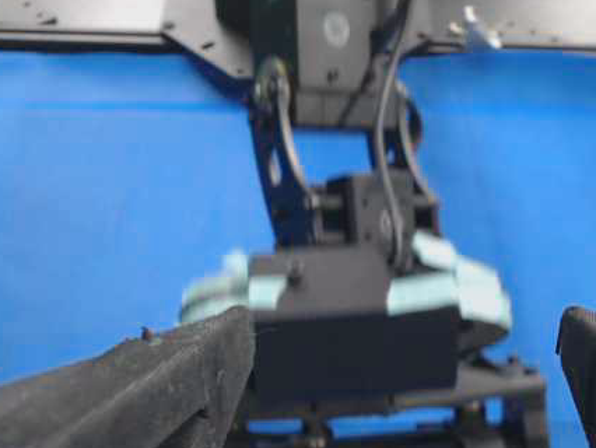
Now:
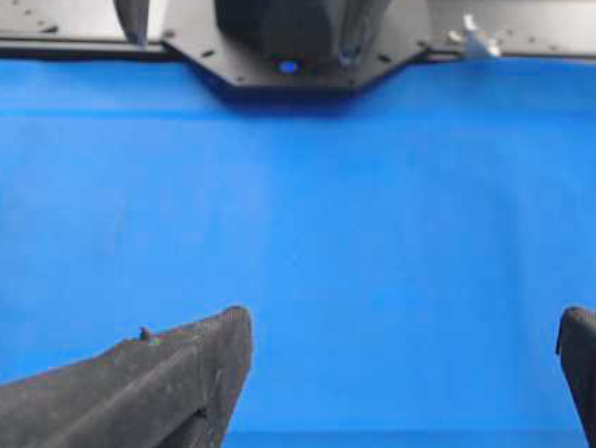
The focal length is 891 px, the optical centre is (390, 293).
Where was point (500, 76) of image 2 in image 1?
[501, 67]
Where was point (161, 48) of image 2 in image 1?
[161, 40]
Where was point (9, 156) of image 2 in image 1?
[8, 147]
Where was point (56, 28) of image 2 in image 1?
[55, 20]
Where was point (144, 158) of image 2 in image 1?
[144, 150]
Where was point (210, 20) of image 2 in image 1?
[210, 10]
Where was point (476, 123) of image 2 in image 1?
[477, 115]
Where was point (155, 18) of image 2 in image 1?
[155, 9]
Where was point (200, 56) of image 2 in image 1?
[200, 48]
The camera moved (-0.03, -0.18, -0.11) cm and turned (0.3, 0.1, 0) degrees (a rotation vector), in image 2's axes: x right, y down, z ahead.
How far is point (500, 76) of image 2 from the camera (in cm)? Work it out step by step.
Same point in image 1: (501, 67)
Lens distortion: small
With the camera's turn undone = (501, 67) rotated by (-0.3, -0.1, 0) degrees = (499, 72)
Parallax in y = 72 - 76 = -4 px, too small to triangulate
Depth: about 64.7 cm
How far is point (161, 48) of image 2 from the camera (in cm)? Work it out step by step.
Same point in image 1: (161, 40)
Lens distortion: small
With the camera's turn undone = (161, 40) rotated by (-0.3, -0.1, 0) degrees = (160, 45)
Parallax in y = 45 - 48 = -3 px, too small to triangulate
Depth: about 64.2 cm
